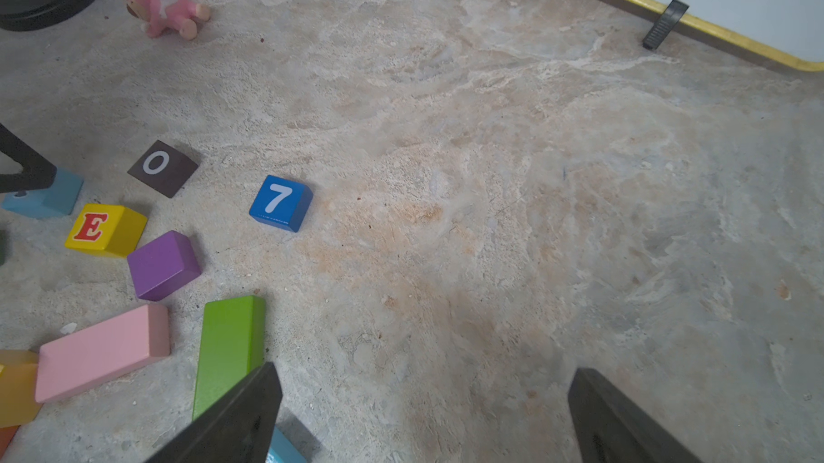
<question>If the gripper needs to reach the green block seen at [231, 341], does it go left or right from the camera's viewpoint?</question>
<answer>left</answer>
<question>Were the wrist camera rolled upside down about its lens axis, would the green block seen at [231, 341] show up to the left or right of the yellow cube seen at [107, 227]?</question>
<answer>left</answer>
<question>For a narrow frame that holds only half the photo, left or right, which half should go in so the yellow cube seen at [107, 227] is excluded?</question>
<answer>right</answer>
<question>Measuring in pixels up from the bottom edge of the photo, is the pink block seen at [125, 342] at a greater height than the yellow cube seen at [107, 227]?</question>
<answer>no</answer>
